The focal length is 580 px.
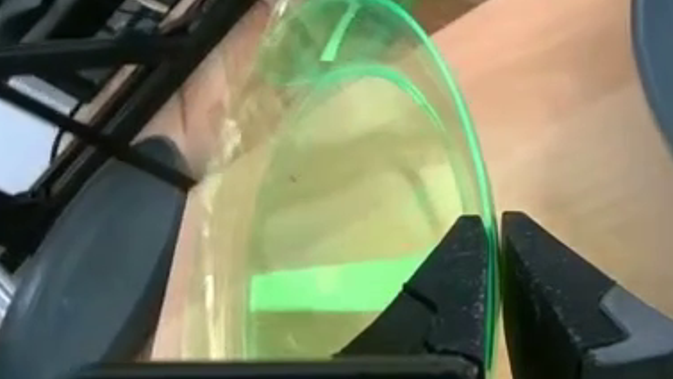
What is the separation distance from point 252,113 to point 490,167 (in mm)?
264

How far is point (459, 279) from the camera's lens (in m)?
0.08

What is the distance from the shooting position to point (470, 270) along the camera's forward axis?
0.08 metres

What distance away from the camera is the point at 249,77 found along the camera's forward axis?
45.1 centimetres

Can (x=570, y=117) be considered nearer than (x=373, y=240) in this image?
Yes

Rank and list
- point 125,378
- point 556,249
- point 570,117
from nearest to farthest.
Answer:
point 125,378 < point 556,249 < point 570,117

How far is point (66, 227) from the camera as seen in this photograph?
498mm

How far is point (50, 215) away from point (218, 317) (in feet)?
1.37

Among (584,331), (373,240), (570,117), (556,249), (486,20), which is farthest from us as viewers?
(486,20)

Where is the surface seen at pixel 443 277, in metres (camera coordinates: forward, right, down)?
(0.077, 0.015, 0.012)

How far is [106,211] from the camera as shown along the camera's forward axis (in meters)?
0.48

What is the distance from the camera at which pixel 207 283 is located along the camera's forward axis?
252mm

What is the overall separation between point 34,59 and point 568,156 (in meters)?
0.46

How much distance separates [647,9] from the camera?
12.3 cm

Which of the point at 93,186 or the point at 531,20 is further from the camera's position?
the point at 93,186

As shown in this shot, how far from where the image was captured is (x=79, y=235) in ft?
1.61

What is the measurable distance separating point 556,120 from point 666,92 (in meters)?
0.05

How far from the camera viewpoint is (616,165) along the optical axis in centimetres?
14.3

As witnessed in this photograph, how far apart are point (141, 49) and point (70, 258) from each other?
18.5 centimetres

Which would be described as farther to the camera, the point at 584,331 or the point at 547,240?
the point at 547,240

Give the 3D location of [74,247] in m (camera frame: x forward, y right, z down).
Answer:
(0.491, -0.199, 0.043)

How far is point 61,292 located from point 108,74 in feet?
0.92

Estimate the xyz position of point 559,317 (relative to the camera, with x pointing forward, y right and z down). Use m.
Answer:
(0.064, 0.026, 0.015)
